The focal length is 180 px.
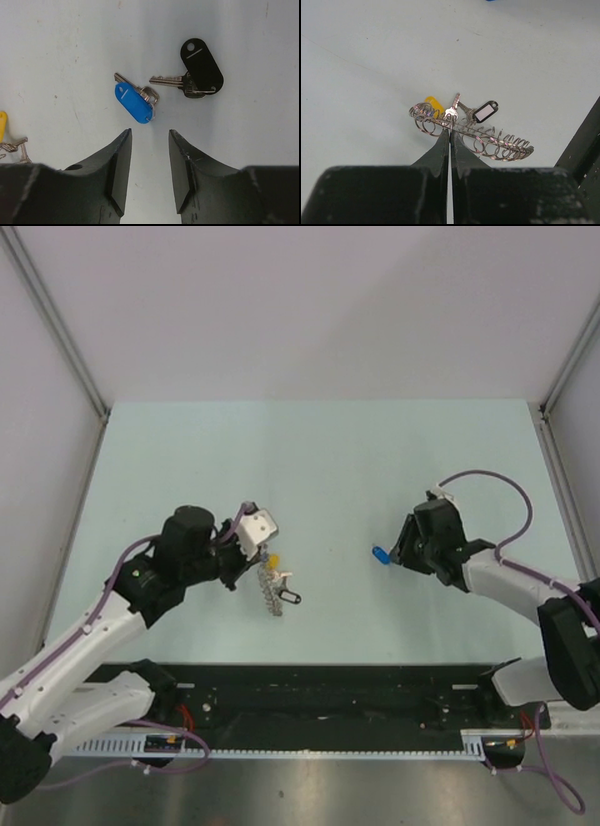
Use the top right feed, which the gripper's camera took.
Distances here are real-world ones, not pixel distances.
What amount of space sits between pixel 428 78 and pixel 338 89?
0.602 ft

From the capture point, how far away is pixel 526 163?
288mm

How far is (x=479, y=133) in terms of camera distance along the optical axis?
0.995 feet

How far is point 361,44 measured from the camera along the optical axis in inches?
14.04

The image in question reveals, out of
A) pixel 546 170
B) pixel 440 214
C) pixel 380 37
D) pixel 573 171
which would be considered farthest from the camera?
pixel 380 37

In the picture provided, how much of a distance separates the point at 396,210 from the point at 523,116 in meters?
0.29

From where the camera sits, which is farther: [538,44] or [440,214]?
[538,44]

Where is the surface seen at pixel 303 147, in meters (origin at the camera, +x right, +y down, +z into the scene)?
(-0.291, 0.066, 0.353)

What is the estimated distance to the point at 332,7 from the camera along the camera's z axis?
1.237ft

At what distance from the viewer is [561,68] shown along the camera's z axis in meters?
0.29

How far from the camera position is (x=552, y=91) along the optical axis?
291 millimetres

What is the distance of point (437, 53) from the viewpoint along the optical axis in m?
0.33

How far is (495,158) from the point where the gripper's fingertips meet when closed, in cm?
17.6

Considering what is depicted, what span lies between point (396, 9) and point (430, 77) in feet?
0.51

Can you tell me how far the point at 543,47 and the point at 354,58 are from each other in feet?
1.14

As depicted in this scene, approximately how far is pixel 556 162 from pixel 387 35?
0.37 meters

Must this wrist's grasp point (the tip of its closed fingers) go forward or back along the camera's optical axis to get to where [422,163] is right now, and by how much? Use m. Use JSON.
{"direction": "back", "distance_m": 0.065}

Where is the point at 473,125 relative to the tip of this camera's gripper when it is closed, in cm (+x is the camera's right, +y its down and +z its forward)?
(3.7, 0.2, 15.6)

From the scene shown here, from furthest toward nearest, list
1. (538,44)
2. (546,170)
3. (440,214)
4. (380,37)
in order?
(380,37) > (538,44) > (440,214) > (546,170)

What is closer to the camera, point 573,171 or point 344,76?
point 573,171

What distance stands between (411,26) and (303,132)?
0.972 feet

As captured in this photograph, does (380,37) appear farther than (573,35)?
Yes

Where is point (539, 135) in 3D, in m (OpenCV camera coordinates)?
(0.138, 0.036, 0.287)

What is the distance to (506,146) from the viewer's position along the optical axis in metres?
0.29

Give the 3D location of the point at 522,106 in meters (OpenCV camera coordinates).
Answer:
(0.115, -0.012, 0.296)

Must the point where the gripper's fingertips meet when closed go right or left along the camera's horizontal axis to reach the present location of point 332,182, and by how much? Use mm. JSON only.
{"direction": "left", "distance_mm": 20}

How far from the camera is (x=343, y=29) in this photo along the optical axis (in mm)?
367
